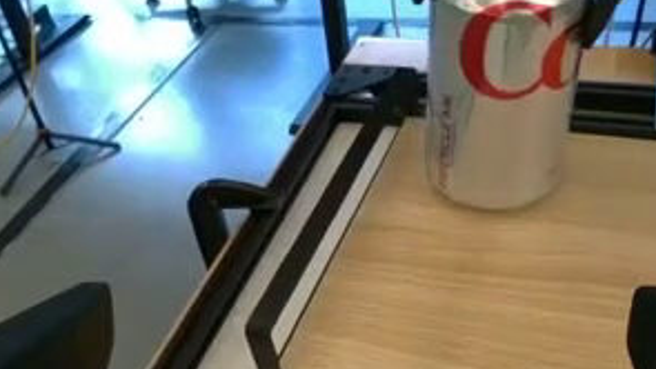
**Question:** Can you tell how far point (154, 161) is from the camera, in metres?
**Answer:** It's about 2.239 metres away.

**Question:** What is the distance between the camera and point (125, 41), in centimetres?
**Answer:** Its depth is about 294.3 centimetres.

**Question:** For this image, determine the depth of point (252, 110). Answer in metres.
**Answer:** 2.414 metres from the camera.

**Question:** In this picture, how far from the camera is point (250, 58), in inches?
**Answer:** Maybe 105.8 inches.

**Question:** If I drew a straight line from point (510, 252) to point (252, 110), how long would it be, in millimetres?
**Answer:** Looks like 2128 millimetres.

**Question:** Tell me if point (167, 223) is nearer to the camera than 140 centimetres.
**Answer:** Nope.

